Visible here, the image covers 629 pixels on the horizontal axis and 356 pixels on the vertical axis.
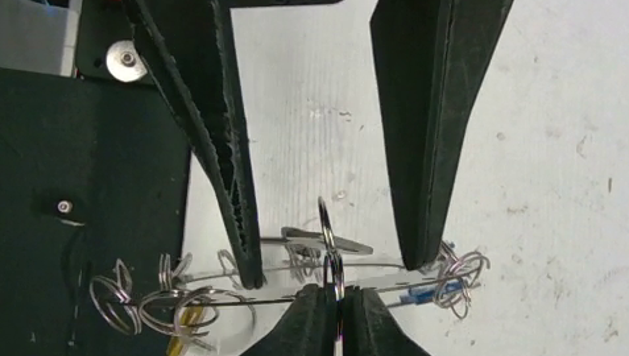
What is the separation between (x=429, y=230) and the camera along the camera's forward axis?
0.451ft

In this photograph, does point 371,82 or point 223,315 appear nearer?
point 223,315

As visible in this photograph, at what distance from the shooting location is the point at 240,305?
1.309ft

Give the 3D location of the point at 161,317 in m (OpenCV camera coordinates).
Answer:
(-0.103, 0.095, 0.388)

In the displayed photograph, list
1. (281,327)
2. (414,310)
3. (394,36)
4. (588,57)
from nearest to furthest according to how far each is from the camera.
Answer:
(281,327) < (394,36) < (414,310) < (588,57)

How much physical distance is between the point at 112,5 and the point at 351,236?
0.231 meters

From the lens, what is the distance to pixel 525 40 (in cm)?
48.2

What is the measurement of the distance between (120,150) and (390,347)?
33.6 centimetres

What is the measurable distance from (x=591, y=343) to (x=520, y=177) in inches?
5.93

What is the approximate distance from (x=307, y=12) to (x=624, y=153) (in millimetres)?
296

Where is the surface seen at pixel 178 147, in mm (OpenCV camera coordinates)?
(-93, -21, 407)

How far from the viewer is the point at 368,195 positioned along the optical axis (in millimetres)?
432

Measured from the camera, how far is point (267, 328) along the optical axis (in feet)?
1.316

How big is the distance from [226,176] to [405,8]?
2.37 inches

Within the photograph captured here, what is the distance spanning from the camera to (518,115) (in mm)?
470

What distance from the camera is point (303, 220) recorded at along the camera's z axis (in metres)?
0.418

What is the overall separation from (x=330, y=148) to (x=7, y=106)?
21.8 centimetres

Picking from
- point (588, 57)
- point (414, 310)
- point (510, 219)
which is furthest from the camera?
point (588, 57)

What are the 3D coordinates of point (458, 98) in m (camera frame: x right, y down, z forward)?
(0.031, -0.017, 0.124)

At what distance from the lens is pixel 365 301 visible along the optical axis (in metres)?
0.126

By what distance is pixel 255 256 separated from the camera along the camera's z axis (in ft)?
0.429

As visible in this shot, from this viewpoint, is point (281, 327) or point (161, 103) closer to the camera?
point (281, 327)

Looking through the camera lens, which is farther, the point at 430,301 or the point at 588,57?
the point at 588,57
